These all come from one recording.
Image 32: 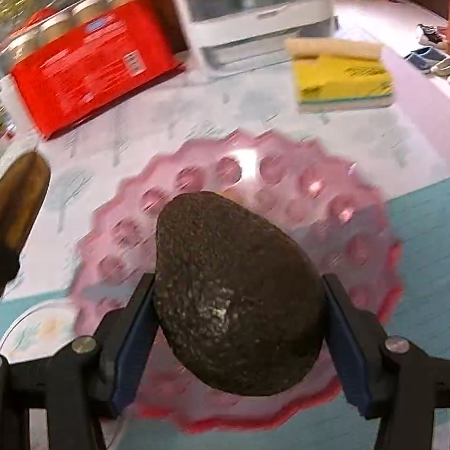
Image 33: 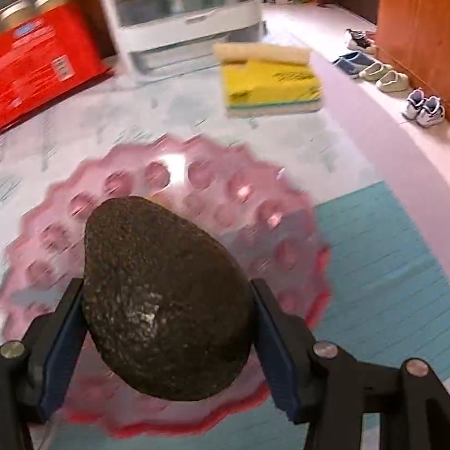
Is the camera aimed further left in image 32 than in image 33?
yes
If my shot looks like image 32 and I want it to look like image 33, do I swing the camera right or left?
right
